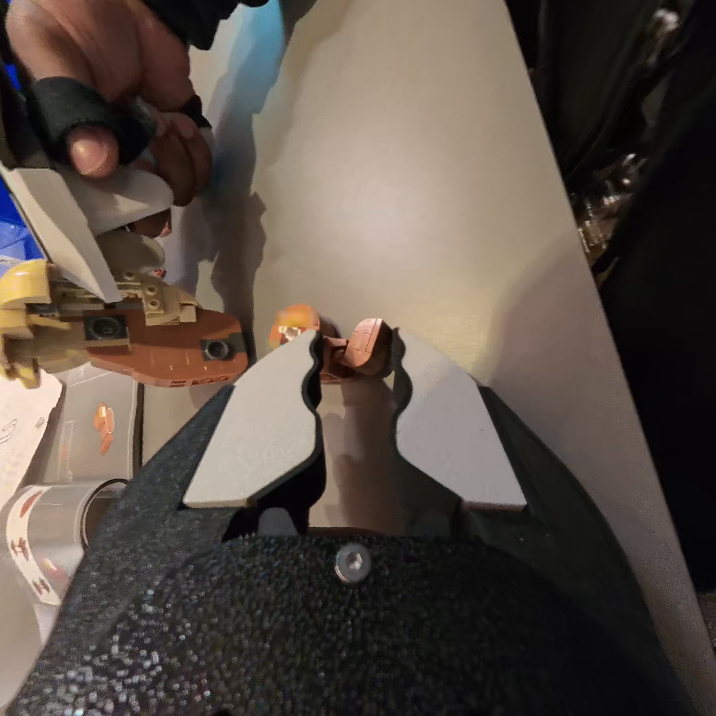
Operator: Any idea how far point [5, 463] is from point [198, 452]?
Options: 16.2 inches | 8.3 inches | 62.2 inches | 31.8 inches
Robot: 16.2 inches
Operator: Please tell me the depth of point [358, 408] as seen from the camera.
Options: 6.1 inches | 2.9 inches
Robot: 6.1 inches
Operator: Camera-to-point [181, 594] range?
Options: 1.8 inches | 3.1 inches
Robot: 1.8 inches
Operator: I want to know how far point [608, 159] is from the camera.
Options: 4.1 inches | 2.9 inches | 5.8 inches
Robot: 4.1 inches
Operator: How far from the camera would you say point [294, 402] is?
Options: 3.4 inches | 5.1 inches
Robot: 3.4 inches
